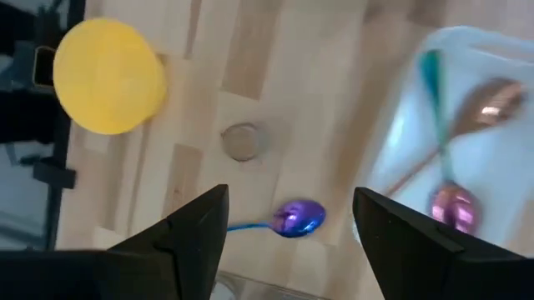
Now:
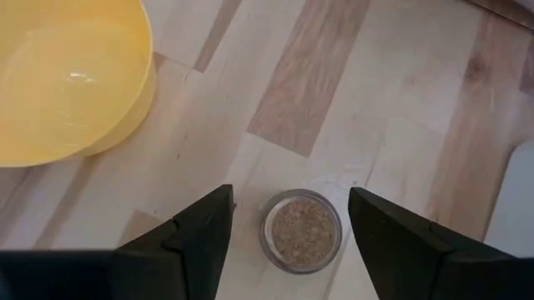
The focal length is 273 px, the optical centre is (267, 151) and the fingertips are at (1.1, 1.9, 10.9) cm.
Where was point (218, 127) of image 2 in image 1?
[203, 93]
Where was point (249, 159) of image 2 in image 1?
[224, 107]
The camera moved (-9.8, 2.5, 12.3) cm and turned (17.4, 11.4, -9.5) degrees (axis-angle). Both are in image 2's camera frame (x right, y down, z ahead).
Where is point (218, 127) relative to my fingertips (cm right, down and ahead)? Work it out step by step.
In image 1: (203, 93)
Lens distortion: small
With the camera's turn undone = (203, 93) rotated by (-17.4, -11.4, 9.5) degrees = (149, 161)
Parallax in x = 149 − 218 = -69 px
Pixels from centre = 149 − 267 = -118 px
Depth = (focal length × move right − pixels from centre × move ahead) / parallax = (273 × (-9.8) − (-118) × 12.3) / (-69) = (-2675.4 − (-1451.4)) / (-69) = -1224 / (-69) = 17.7 cm
Right of the camera = (x − centre x) × depth / focal length = (218 − 267) × 17.7 / 273 = -3.2 cm
Down from the camera = (y − centre y) × depth / focal length = (127 − 151) × 17.7 / 273 = -1.6 cm
From the fingertips = (right, down, depth) − fingertips = (-3.2, -1.6, 17.7) − (1.1, 1.9, 10.9) = (-4.3, -3.5, 6.8) cm
Would closing now pinch that exact spot? no
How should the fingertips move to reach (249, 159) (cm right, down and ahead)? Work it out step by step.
In image 1: (224, 107)
Lens distortion: small
With the camera's turn undone = (224, 107) rotated by (-17.4, -11.4, 9.5) degrees = (167, 179)
Parallax in x = 167 − 249 = -82 px
Pixels from centre = 167 − 267 = -100 px
Depth = (focal length × move right − pixels from centre × move ahead) / parallax = (273 × (-9.8) − (-100) × 12.3) / (-82) = (-2675.4 − (-1230)) / (-82) = -1445.4 / (-82) = 17.6 cm
Right of the camera = (x − centre x) × depth / focal length = (249 − 267) × 17.6 / 273 = -1.2 cm
Down from the camera = (y − centre y) × depth / focal length = (159 − 151) × 17.6 / 273 = 0.5 cm
From the fingertips = (right, down, depth) − fingertips = (-1.2, 0.5, 17.6) − (1.1, 1.9, 10.9) = (-2.3, -1.4, 6.7) cm
Would closing now pinch that exact spot? no
